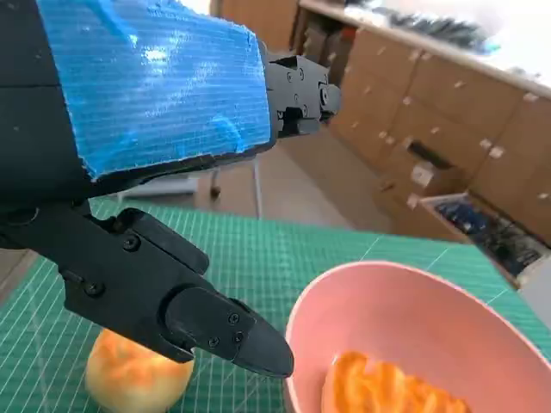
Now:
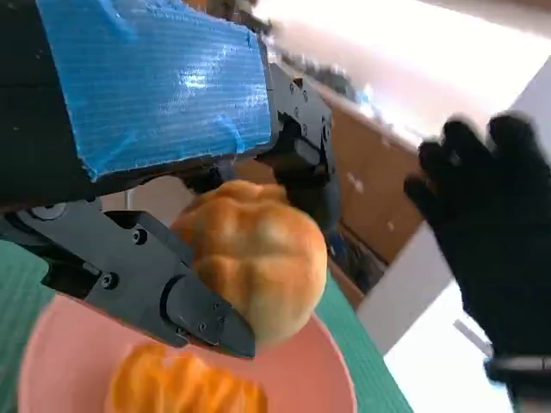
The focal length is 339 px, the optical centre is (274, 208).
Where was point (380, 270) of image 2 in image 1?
[530, 249]
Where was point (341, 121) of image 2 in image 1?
[468, 81]
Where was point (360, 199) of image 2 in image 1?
[497, 167]
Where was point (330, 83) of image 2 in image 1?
[450, 37]
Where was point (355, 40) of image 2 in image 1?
out of view
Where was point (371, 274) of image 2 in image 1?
[519, 254]
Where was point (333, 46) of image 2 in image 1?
out of view
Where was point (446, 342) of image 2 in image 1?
out of view
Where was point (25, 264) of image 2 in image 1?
[220, 276]
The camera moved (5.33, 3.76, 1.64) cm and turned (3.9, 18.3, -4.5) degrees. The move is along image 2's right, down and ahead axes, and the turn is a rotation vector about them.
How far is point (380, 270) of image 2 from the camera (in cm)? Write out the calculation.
Match in image 1: (530, 249)
Lens distortion: small
Without the rotation = (530, 249) rotated by (-3.9, -18.3, 4.5) degrees = (387, 278)
Disparity in y = 278 − 270 = 8 px, too small to triangulate
Depth ≈ 175.1 cm
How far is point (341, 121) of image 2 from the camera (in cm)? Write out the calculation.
Match in image 1: (468, 81)
Lens distortion: small
Without the rotation = (468, 81) rotated by (-3.9, -18.3, 4.5) degrees = (348, 129)
Disparity in y = 129 − 121 = 8 px, too small to triangulate
Depth ≈ 194.9 cm
